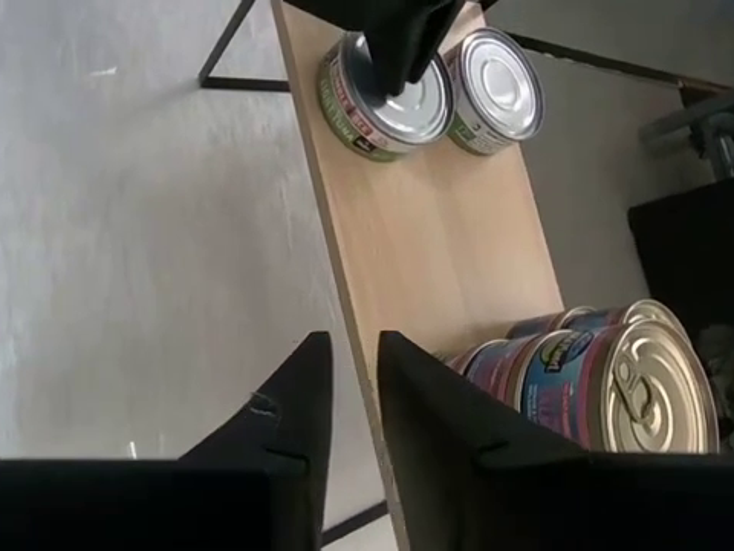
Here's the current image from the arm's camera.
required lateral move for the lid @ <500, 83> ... right
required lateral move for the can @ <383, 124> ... right
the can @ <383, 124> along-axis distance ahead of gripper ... 20.6 centimetres
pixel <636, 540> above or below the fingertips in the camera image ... below
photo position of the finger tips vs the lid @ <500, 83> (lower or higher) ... lower
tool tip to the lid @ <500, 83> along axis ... 28.0 centimetres
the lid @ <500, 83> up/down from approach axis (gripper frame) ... up by 5.9 centimetres
